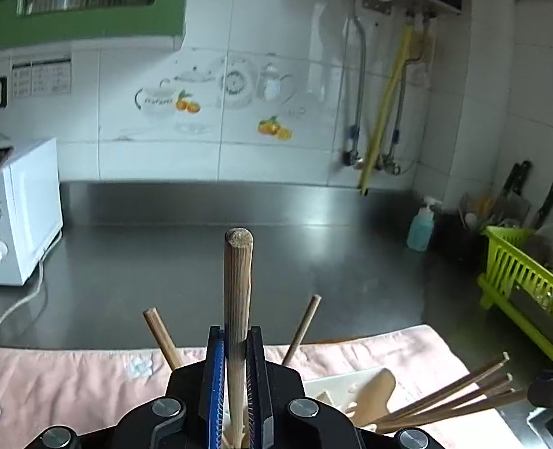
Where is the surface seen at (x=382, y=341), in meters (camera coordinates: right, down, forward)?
(0.189, 0.199, 0.581)

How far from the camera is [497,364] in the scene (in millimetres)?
239

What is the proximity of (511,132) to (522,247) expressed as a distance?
45.4cm

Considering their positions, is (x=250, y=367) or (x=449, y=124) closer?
(x=250, y=367)

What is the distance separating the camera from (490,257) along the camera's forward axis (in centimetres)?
74.9

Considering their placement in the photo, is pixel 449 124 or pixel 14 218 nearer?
pixel 14 218

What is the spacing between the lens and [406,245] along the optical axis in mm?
1044

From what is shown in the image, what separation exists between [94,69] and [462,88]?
3.343ft

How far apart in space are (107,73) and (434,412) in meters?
0.944

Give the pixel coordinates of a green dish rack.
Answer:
(546, 294)

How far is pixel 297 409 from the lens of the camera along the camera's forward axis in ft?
0.251

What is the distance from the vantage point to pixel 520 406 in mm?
459

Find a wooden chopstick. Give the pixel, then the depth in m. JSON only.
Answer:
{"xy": [236, 290], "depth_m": 0.104}

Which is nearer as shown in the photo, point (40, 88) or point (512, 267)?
point (512, 267)

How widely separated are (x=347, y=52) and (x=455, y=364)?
0.832 meters

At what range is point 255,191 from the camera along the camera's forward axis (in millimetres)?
1006

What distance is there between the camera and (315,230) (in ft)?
3.447

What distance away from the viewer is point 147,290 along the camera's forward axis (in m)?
0.650

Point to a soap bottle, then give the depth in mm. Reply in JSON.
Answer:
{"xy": [421, 223], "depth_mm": 1003}

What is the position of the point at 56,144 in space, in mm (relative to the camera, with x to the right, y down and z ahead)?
(-576, -223, 805)

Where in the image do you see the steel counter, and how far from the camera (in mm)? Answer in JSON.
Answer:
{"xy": [185, 268], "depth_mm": 750}
